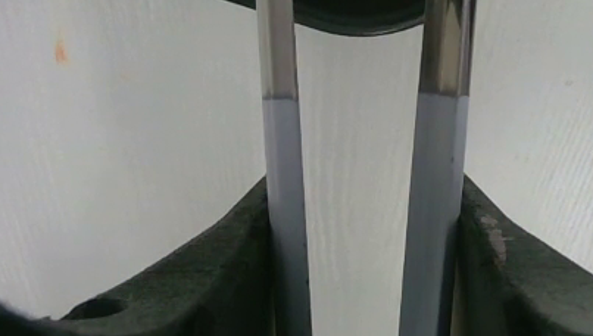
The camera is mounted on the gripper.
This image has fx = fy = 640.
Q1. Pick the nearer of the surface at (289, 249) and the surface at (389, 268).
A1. That would be the surface at (289, 249).

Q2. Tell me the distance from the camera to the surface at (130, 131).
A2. Approximately 24.0 centimetres.

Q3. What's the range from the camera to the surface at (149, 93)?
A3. The camera is 22.8 centimetres from the surface at (149, 93).

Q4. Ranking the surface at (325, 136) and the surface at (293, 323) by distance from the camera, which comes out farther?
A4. The surface at (325, 136), by depth.

